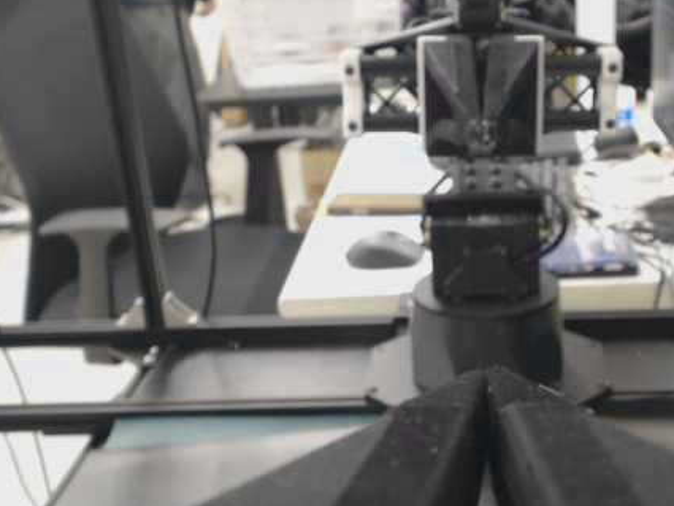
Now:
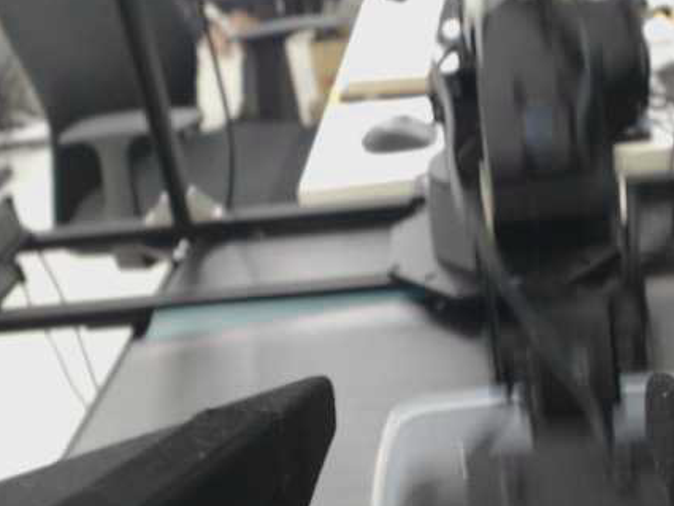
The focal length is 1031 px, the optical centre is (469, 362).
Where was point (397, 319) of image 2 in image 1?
hidden
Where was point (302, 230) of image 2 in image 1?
[278, 344]
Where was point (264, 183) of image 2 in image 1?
[243, 292]
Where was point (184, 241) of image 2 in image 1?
[156, 347]
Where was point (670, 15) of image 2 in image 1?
[659, 152]
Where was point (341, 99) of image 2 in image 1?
[329, 211]
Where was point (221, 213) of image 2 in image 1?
[196, 320]
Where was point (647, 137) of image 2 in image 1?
[634, 271]
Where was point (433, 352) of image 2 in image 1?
hidden
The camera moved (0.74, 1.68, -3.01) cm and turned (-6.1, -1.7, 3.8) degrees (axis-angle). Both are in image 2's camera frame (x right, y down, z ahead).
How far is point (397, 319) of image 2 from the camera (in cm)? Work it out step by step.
Same point in image 1: hidden, so can't triangulate
Estimated depth ~ 79.9 cm
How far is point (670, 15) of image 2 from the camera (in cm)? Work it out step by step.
Same point in image 1: (659, 152)
Lens distortion: small
Corrected for the turn = (659, 152) rotated by (6.1, 1.7, -3.8) degrees = (678, 19)
Disparity in x = 678 - 670 = 8 px, too small to triangulate
Estimated depth ~ 147.3 cm
